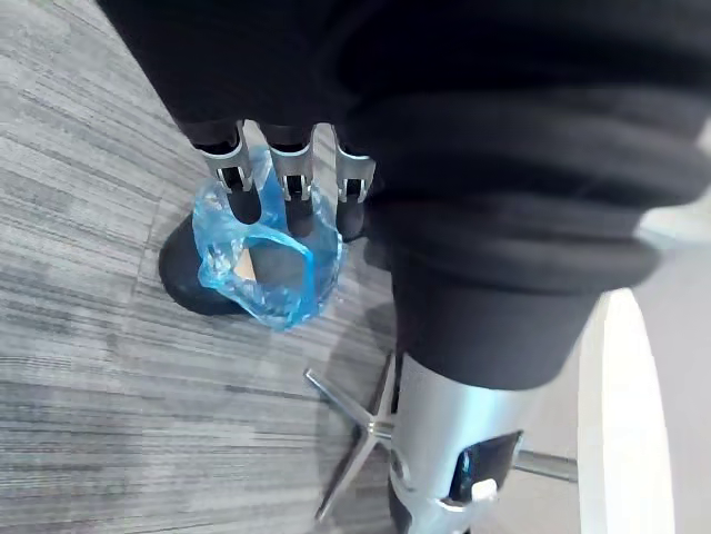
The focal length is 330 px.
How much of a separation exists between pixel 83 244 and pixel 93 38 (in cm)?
40.5

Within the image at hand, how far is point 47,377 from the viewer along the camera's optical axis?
0.521m

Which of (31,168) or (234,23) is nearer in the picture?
(234,23)

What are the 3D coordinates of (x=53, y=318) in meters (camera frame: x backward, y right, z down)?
(-0.535, -0.492, 0.065)

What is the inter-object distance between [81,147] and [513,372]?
778mm

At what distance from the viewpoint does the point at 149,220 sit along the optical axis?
25.34 inches

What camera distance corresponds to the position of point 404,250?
0.070 meters

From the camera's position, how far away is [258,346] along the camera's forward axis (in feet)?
2.508

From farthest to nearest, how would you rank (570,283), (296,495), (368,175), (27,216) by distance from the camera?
(296,495) → (27,216) → (368,175) → (570,283)

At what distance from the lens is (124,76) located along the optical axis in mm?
662

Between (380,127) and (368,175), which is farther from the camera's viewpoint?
(368,175)

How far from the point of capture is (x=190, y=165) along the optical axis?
2.377 feet

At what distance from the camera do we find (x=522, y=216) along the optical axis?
0.181ft

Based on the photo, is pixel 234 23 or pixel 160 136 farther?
pixel 160 136

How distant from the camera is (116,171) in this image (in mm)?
618

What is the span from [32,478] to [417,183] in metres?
0.733

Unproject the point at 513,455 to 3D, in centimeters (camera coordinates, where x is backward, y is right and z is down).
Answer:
(-8.8, 3.9, 4.7)

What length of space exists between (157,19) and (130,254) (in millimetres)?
670

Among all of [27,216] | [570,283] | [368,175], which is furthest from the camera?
[27,216]

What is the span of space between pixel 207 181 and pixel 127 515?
2.100 feet

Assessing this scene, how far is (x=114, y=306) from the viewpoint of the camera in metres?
0.589

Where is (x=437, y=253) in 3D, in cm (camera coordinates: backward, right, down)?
(-6.3, 1.4, -0.5)

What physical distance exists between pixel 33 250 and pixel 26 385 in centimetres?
20.6
